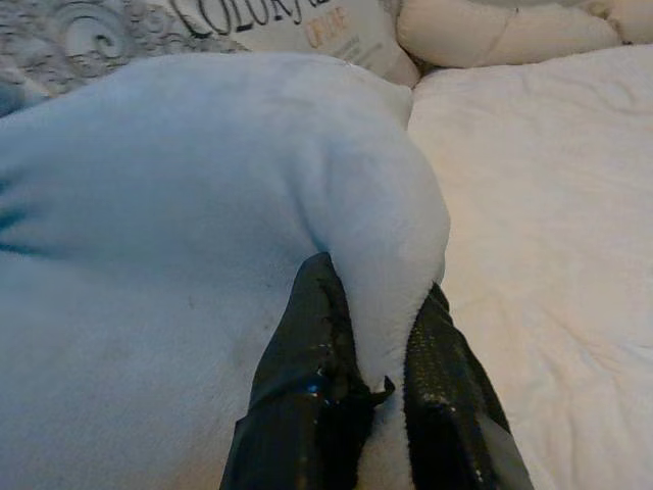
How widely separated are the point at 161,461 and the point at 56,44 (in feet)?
1.24

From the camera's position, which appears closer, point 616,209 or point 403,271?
point 403,271

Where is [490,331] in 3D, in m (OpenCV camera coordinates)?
(0.153, 0.084, 0.388)

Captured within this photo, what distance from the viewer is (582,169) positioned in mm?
607

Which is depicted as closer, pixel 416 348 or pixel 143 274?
pixel 416 348

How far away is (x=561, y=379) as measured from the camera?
1.100ft

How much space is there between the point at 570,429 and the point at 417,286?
31.4cm

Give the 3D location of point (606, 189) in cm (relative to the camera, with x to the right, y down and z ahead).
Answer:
(37.3, -6.9, 55.3)

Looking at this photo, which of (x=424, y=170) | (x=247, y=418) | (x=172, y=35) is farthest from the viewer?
(x=172, y=35)

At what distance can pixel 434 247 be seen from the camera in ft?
0.25

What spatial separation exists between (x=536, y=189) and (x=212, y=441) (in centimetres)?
60.4

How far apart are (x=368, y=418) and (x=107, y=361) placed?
0.250 feet

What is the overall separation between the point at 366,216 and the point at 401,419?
3.8 centimetres

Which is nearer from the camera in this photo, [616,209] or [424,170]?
[424,170]

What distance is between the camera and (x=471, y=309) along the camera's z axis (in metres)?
0.41

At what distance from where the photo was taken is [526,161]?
662 millimetres

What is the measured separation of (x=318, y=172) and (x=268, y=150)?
0.02 meters

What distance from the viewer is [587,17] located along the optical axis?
1.07 metres

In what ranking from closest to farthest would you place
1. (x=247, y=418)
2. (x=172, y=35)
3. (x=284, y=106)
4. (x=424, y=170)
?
(x=247, y=418) < (x=424, y=170) < (x=284, y=106) < (x=172, y=35)

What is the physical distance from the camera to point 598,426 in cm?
30.2

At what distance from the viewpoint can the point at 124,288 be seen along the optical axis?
0.12 metres

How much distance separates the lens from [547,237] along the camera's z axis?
490 mm

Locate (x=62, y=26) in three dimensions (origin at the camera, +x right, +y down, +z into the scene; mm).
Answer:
(-222, -181, 349)
